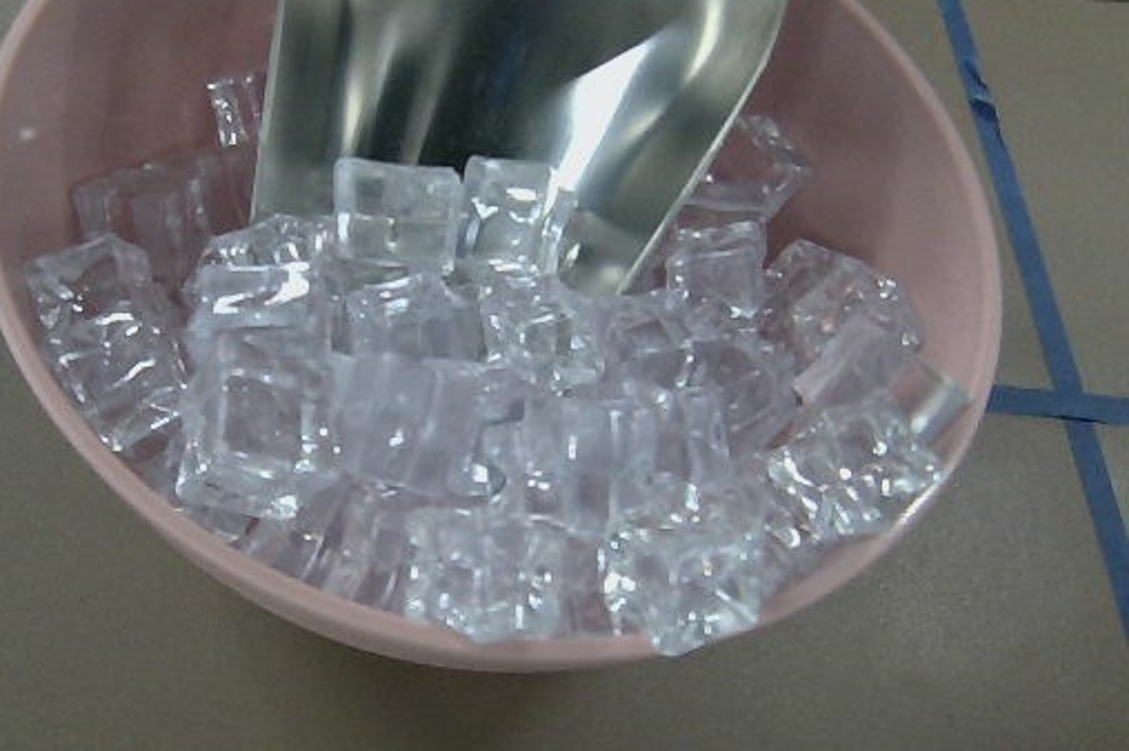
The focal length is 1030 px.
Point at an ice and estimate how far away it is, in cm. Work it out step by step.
Pixel: (401, 212)
Endpoints: (337, 209), (458, 221)
Span in pixels = sqrt((458 - 337)^2 + (221 - 209)^2) = 122 px
Actual span: about 2.6 cm
Distance = focal length * actual span / span in pixels = 1030 * 2.6 / 122 = 22.0 cm
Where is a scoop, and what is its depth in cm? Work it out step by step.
Pixel: (587, 38)
Endpoints: (271, 48), (741, 103)
Span in pixels = sqrt((741 - 271)^2 + (103 - 48)^2) = 473 px
Actual span: about 10.6 cm
Distance = focal length * actual span / span in pixels = 1030 * 10.6 / 473 = 23.1 cm
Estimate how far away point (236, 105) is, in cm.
25.1
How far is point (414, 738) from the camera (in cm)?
24.8
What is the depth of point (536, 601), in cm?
17.9
